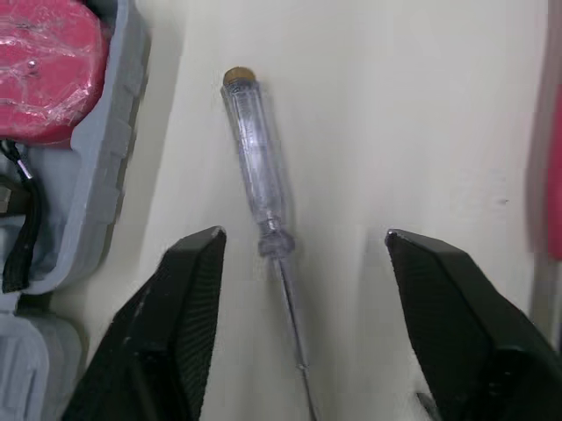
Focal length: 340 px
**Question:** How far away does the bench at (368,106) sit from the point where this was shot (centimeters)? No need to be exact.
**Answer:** 13 centimeters

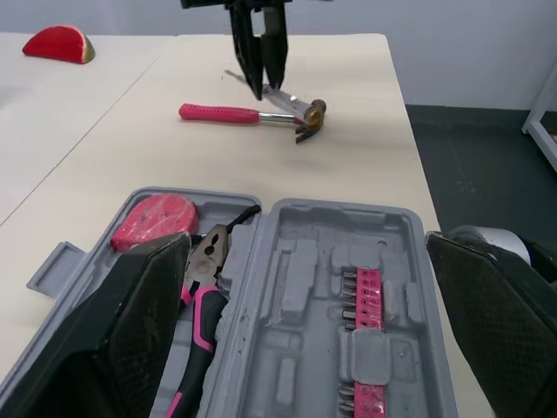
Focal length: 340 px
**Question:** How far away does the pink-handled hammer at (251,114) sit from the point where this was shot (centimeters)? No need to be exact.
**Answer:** 41 centimeters

